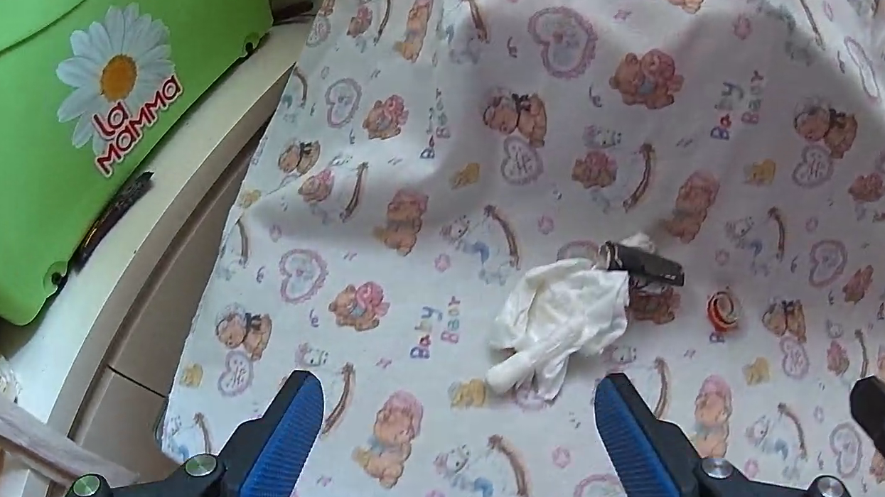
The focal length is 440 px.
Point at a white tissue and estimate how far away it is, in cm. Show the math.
Position in the image: (563, 308)
Endpoints: (548, 400), (568, 259)
Apparent size = sqrt((568 - 548)**2 + (400 - 259)**2) = 142 px
Real size ~ 7.1 cm
Depth = focal length * real size / apparent size = 440 * 7.1 / 142 = 22.0 cm
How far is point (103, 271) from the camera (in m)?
0.244
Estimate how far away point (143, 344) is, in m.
0.276
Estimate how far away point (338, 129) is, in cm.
27.3
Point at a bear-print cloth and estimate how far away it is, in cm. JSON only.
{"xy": [693, 20], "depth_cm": 14.8}
